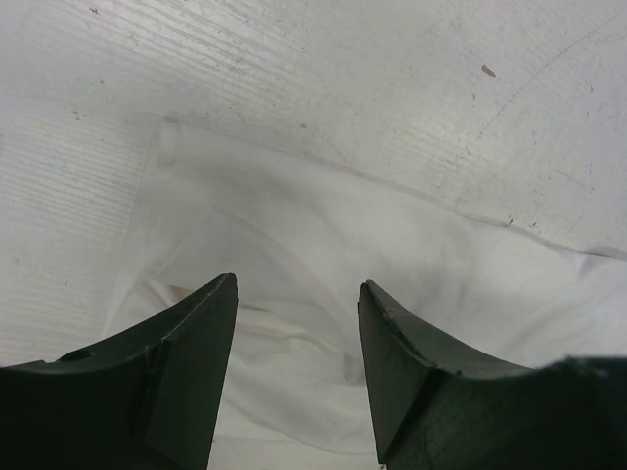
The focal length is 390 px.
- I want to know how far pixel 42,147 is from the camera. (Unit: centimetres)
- 18.5 cm
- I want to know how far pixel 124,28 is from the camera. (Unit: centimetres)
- 17.8 cm
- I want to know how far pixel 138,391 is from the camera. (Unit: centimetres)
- 6.7 cm
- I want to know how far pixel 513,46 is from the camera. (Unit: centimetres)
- 24.3 cm
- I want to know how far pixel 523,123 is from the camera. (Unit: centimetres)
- 26.7 cm
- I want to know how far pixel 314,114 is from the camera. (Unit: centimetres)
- 22.0 cm
